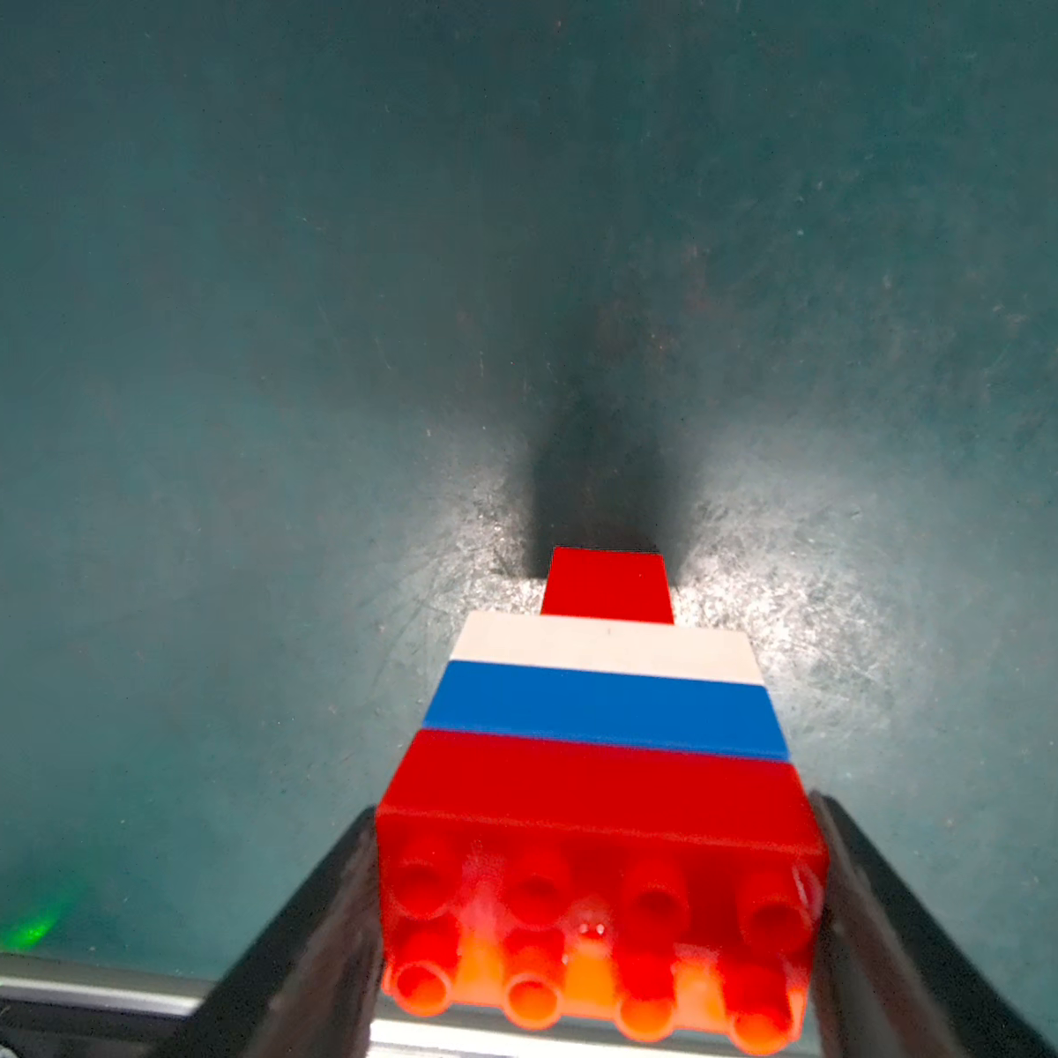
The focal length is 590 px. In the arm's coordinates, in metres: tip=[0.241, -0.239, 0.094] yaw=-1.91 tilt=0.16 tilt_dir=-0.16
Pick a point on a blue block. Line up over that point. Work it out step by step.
Blue block: pixel (716, 718)
Spot straight below the gripper: (590, 850)
Error right in the picture ~ 0.021 m
Error up in the picture ~ 0.019 m
Picture right, in the arm's axes = (cos(yaw), sin(yaw)) = (cos(-1.91), sin(-1.91)) = (-0.333, -0.943)
Picture up, in the arm's axes = (-sin(yaw), cos(yaw)) = (0.943, -0.333)
Move = error right * picture right + error up * picture up = 0.021 * (-0.333, -0.943) + 0.019 * (0.943, -0.333) = (0.011, -0.026) m
Target = tip + move = (0.241, -0.239) + (0.011, -0.026) = (0.252, -0.265) m
Distance to move = sqrt(0.011**2 + (-0.026)**2) = 0.028 m
Lined up already (within 0.02 m)? 0.028 >= 0.02, so no
